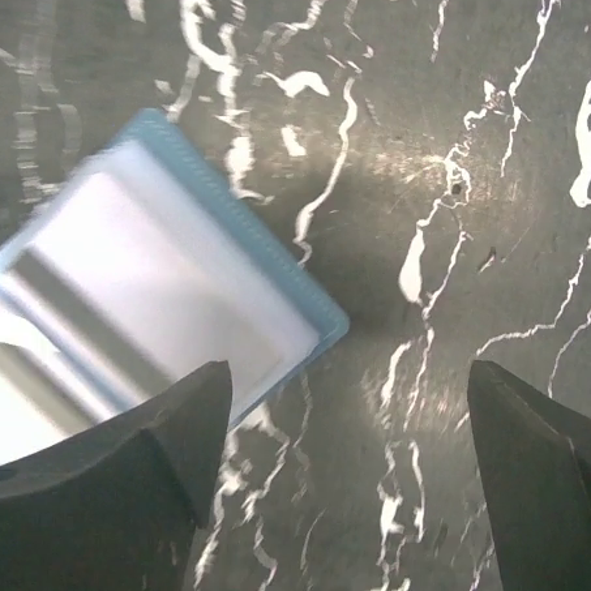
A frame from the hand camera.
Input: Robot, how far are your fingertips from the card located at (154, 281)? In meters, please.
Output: Around 0.084 m to the card located at (154, 281).
